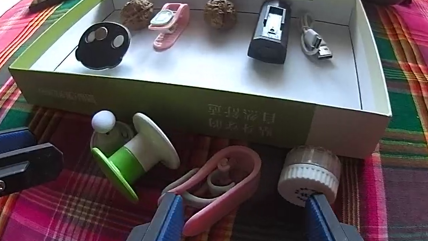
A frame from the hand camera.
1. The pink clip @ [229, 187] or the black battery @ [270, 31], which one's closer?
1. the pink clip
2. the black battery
1. the pink clip
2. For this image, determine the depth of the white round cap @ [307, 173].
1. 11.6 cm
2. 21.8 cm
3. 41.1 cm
1. 11.6 cm
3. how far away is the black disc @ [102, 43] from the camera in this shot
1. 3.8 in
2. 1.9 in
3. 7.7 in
3. 7.7 in
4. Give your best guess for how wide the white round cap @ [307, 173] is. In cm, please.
2.6 cm
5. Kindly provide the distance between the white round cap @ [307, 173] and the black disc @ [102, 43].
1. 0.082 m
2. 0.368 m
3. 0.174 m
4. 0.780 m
3. 0.174 m
